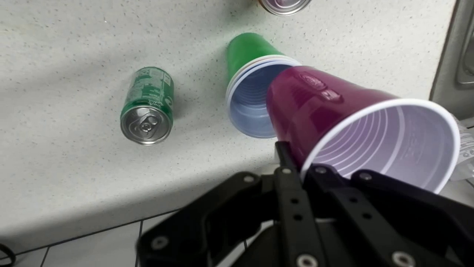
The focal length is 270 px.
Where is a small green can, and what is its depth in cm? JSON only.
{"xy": [147, 110], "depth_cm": 29.5}
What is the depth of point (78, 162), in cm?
45.8
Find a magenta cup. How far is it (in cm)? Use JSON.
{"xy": [413, 134], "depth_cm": 16.9}
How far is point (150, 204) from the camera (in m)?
0.555
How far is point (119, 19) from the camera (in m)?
0.329
